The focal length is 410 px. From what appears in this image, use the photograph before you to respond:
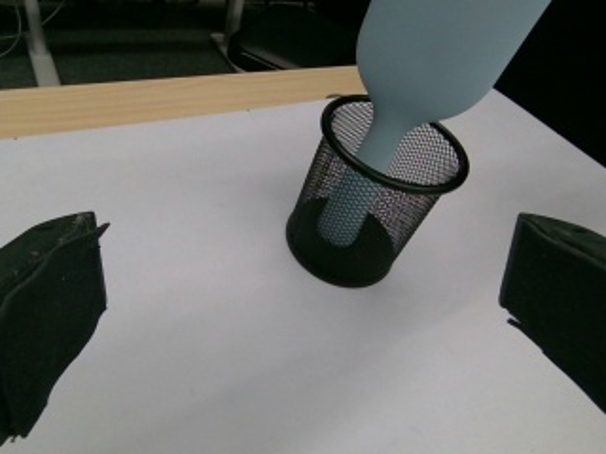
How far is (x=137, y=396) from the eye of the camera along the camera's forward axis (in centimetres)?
19.9

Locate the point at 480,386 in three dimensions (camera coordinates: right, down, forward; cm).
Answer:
(11.0, 10.0, 26.3)

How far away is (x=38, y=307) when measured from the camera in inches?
2.52

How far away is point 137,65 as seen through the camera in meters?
1.525

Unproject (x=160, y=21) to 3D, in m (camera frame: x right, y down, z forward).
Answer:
(-0.650, -0.934, 1.808)

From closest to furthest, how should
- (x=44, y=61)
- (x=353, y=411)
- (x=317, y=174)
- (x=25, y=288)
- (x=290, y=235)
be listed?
(x=25, y=288) < (x=353, y=411) < (x=317, y=174) < (x=290, y=235) < (x=44, y=61)

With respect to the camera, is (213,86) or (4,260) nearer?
(4,260)

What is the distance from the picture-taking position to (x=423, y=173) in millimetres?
281

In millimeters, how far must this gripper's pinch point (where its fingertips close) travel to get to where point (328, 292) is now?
170

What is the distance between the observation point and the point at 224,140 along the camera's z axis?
1.164ft

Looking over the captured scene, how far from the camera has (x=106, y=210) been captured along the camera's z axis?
270 millimetres

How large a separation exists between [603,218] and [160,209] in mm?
441

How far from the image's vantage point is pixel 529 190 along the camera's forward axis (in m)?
0.442

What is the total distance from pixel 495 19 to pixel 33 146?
0.306m

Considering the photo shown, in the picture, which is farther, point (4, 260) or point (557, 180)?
point (557, 180)

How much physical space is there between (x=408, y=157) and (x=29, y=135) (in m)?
0.303

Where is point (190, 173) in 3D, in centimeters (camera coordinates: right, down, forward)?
(-8.9, -4.3, 31.8)

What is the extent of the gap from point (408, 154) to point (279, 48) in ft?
2.702

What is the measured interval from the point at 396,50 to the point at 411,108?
3.1 centimetres

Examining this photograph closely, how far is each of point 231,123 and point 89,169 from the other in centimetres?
13.5

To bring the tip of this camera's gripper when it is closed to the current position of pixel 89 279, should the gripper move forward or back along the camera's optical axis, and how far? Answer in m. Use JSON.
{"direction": "back", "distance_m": 0.033}

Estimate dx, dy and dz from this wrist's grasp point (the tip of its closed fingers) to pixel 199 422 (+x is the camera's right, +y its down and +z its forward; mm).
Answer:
(-54, 91, 87)

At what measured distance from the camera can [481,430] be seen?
0.800ft

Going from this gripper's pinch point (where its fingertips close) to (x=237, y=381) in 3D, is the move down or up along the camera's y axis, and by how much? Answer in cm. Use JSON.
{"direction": "down", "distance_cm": 7.7}

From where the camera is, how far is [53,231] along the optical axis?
76mm

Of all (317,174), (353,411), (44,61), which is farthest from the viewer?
(44,61)
